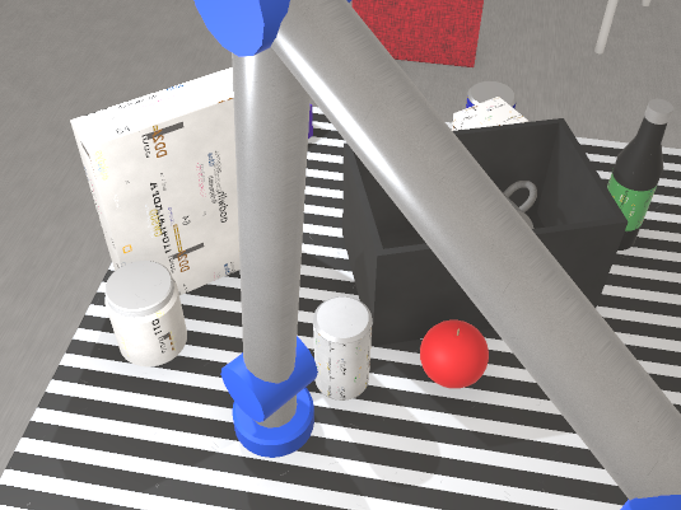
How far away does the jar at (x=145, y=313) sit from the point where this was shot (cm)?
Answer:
91.2 centimetres
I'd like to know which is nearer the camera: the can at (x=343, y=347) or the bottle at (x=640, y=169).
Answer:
The can
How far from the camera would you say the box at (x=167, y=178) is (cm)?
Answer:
91.9 centimetres
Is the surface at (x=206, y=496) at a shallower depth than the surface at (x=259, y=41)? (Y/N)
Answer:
N
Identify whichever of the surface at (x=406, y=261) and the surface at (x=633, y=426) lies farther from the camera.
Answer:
The surface at (x=406, y=261)
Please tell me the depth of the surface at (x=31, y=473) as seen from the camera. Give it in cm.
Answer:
89.1 centimetres
